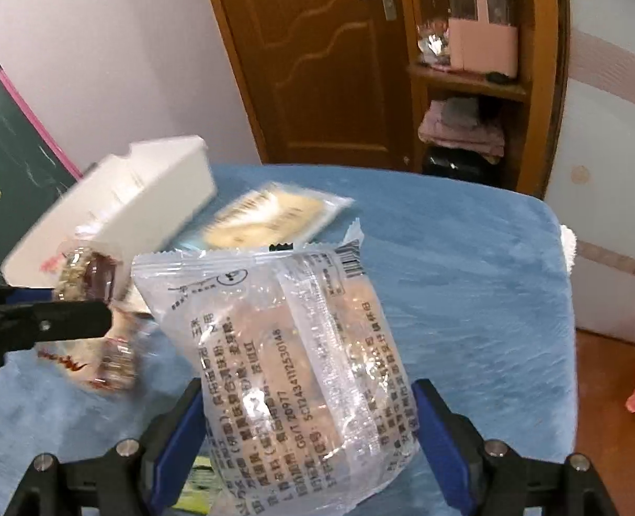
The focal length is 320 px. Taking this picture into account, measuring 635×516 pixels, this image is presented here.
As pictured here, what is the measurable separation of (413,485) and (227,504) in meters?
0.124

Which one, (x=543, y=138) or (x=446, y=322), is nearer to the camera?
(x=446, y=322)

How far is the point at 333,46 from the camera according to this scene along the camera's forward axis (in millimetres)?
1152

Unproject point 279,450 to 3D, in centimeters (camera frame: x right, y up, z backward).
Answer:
(-1.2, -5.9, -8.5)

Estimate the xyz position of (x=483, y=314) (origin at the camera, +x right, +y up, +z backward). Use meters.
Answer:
(0.135, -0.043, -0.233)

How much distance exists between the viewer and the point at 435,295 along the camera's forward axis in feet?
0.841

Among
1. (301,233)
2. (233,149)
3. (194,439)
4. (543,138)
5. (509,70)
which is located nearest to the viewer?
(194,439)

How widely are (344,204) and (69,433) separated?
0.373m

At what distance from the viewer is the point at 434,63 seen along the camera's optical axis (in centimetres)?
72.4

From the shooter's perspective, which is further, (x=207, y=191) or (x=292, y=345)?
(x=207, y=191)

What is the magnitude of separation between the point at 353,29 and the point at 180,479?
142.5 cm

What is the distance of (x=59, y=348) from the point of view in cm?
12.5

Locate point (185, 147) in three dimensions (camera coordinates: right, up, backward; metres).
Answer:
(-0.189, 0.166, -0.420)

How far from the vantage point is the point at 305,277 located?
0.362 ft

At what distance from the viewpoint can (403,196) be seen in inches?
14.14

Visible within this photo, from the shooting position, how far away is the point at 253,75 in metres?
1.384

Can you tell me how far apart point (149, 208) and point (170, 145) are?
0.495 ft

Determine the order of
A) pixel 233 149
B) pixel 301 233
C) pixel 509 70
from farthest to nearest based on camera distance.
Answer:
pixel 233 149, pixel 509 70, pixel 301 233

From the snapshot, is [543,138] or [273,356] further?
[543,138]

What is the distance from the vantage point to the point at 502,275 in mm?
257

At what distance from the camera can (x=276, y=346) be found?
0.100 metres

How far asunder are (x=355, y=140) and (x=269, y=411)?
1.517 m

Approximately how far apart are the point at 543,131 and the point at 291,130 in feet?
4.135
